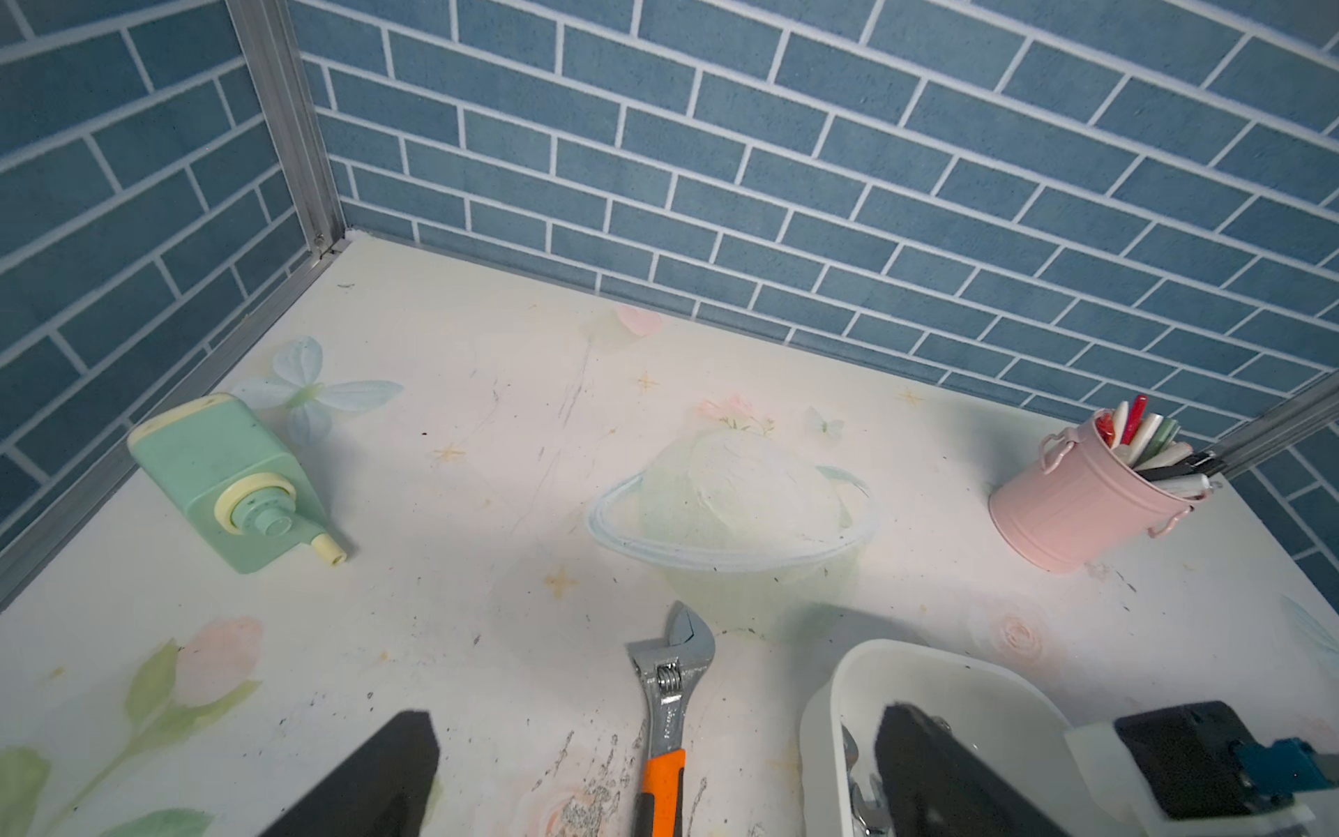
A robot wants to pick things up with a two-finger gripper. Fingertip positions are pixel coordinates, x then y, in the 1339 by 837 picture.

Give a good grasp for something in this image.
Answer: [[165, 539], [312, 455]]

